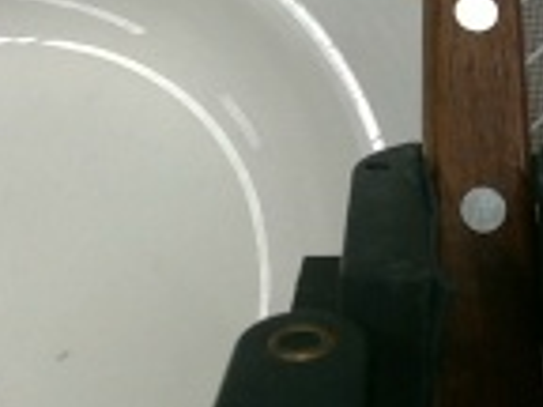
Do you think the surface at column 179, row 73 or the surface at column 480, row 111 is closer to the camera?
The surface at column 480, row 111
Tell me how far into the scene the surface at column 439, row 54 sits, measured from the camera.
93 millimetres
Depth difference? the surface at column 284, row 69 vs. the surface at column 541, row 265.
85 millimetres
